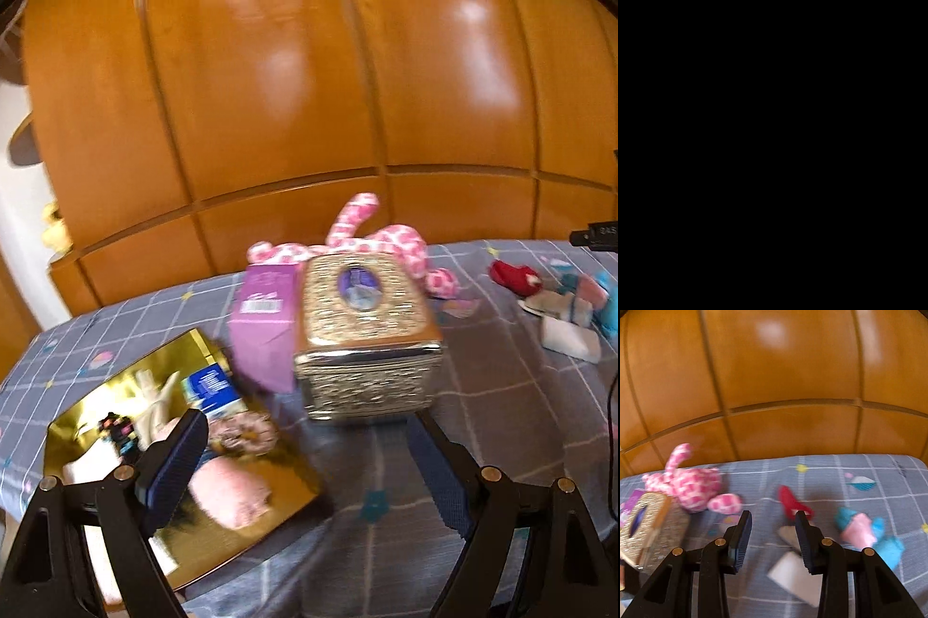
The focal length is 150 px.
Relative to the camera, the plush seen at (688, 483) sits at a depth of 0.247 metres.
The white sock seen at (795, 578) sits 0.167 metres from the camera.
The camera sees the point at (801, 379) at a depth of 0.325 metres.
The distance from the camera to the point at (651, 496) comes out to 0.219 metres.
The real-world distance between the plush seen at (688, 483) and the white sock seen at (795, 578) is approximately 0.253 metres.
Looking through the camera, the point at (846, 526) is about 0.216 metres away.
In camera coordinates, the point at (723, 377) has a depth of 0.325 metres.
